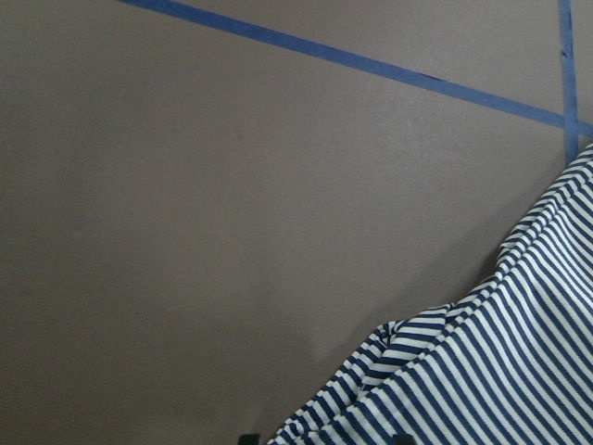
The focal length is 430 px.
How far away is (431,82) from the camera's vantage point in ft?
0.855

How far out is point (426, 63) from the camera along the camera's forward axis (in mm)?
265

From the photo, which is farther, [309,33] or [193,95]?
[309,33]

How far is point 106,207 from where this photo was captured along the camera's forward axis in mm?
206

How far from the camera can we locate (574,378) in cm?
21.7

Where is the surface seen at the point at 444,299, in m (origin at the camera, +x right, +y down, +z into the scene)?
(0.077, 0.039, 0.224)

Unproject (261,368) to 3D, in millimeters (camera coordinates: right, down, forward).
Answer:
(-16, 66, 199)

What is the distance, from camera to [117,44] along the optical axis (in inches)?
9.11

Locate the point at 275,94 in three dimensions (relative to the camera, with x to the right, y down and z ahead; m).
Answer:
(-0.012, -0.073, 0.240)

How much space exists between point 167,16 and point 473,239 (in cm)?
21.1

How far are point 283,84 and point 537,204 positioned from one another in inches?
6.32

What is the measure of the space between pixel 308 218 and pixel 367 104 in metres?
0.079

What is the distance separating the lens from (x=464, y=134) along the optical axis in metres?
0.255

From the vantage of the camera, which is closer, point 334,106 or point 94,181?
point 94,181

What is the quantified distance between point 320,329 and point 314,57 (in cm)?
15.4

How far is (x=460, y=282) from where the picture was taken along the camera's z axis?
228mm

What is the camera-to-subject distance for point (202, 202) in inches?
8.48

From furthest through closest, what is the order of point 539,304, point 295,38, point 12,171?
point 295,38 > point 539,304 > point 12,171

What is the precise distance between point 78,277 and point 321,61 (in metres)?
0.174

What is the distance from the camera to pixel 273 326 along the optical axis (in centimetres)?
20.6

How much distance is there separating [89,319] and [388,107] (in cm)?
19.2

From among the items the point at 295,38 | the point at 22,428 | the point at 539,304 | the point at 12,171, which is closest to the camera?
the point at 22,428
